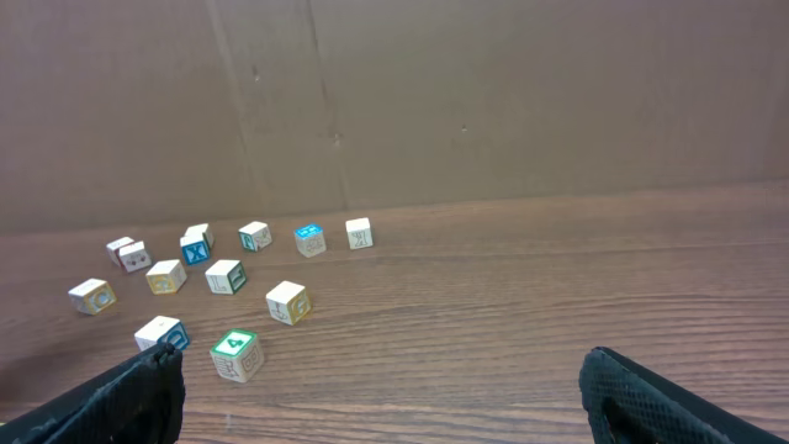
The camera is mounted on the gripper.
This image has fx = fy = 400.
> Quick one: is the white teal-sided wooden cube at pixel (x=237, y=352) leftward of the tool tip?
Yes
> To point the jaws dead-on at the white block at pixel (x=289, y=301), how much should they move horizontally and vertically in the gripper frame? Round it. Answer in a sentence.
To center the white block at pixel (x=289, y=301) on the tool axis, the gripper moves 4 inches to the left and 7 inches down.
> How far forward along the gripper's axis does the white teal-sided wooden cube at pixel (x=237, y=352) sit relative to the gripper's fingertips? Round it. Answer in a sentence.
The approach-axis offset between the TCP and the white teal-sided wooden cube at pixel (x=237, y=352) is 7 inches.
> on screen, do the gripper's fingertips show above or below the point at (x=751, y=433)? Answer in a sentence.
The gripper's fingertips appear above the point at (x=751, y=433) in the photo.
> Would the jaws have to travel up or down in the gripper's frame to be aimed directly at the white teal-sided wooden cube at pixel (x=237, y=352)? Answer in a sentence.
In the gripper's frame, the vertical direction toward the white teal-sided wooden cube at pixel (x=237, y=352) is down.
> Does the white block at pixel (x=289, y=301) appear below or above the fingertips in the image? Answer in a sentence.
In the image, the white block at pixel (x=289, y=301) is above the fingertips.
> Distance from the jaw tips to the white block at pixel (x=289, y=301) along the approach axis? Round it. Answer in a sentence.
The approach-axis offset between the TCP and the white block at pixel (x=289, y=301) is 10 inches.
